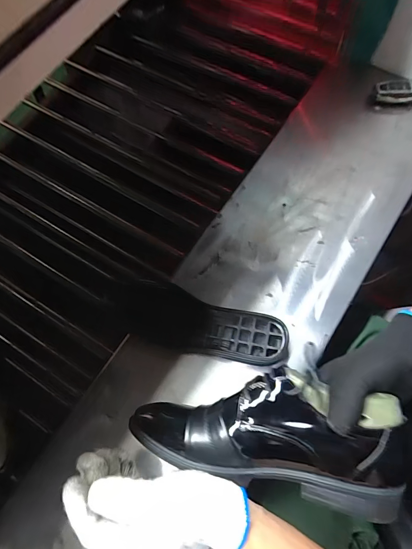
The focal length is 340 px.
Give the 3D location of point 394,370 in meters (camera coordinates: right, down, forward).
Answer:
(0.171, 0.092, 0.307)

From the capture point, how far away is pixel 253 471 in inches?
11.88

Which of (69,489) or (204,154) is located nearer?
(69,489)

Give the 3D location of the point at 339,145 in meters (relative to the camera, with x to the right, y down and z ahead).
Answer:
(0.217, -0.200, 0.605)

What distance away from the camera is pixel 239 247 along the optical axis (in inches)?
20.34

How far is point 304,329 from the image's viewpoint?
46.4cm

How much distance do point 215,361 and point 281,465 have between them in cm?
17.0

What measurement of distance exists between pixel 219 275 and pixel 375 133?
36.8 cm

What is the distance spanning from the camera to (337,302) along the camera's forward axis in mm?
480

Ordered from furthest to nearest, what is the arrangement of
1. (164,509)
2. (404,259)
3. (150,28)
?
1. (404,259)
2. (150,28)
3. (164,509)

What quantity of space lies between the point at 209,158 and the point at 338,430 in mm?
729

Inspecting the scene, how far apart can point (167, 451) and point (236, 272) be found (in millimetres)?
262

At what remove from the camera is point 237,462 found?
0.306 m

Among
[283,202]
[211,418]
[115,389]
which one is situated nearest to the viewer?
[211,418]

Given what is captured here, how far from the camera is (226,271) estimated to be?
0.494 m

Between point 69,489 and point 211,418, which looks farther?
point 211,418

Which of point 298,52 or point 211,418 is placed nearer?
point 211,418

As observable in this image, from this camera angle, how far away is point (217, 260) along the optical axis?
19.74 inches

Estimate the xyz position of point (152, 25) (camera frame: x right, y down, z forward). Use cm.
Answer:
(-11.4, -49.9, 79.0)

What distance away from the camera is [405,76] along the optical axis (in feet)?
2.148

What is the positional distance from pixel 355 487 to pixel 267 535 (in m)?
0.087

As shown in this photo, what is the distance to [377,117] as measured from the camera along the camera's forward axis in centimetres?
63.7

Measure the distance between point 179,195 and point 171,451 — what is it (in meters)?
0.625
